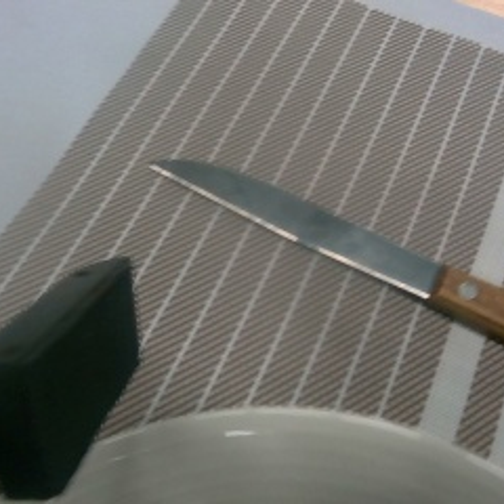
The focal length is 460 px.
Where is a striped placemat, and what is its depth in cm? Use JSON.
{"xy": [320, 103], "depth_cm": 18.0}
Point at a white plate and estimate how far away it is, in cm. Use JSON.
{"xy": [288, 458], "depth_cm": 10.4}
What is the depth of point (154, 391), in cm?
14.1
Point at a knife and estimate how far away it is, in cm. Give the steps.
Pixel: (341, 246)
Edges: (336, 261), (354, 223)
Size in the image = √((354 − 336)² + (261 − 223)²) = 42 px
Physical size ≈ 1.5 cm
Distance from the camera = focal length × physical size / size in the image = 460 × 1.5 / 42 = 16.4 cm
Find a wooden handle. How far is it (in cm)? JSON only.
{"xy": [488, 307], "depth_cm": 14.2}
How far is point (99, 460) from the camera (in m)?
0.102
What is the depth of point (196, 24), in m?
0.194
